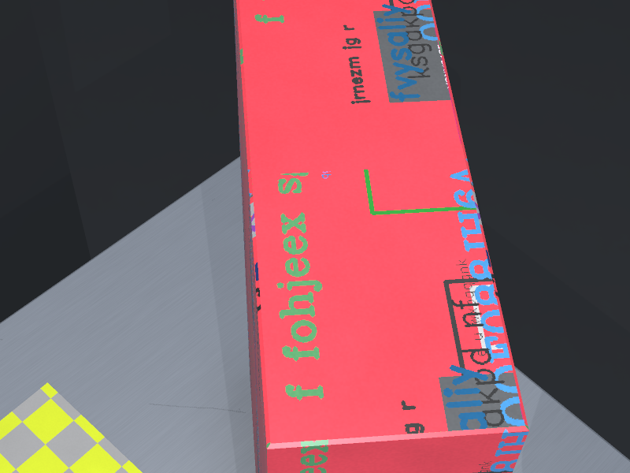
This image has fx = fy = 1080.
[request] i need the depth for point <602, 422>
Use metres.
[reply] 1.5
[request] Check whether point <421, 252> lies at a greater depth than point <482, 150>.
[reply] no
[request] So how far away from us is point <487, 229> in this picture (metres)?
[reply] 1.7
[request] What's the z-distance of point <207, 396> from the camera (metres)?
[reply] 0.6
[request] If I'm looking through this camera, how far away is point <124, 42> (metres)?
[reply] 1.9
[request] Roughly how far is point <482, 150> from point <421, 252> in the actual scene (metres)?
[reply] 1.6
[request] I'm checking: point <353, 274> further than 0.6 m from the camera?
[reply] no
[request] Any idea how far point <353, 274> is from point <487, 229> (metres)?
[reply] 1.5
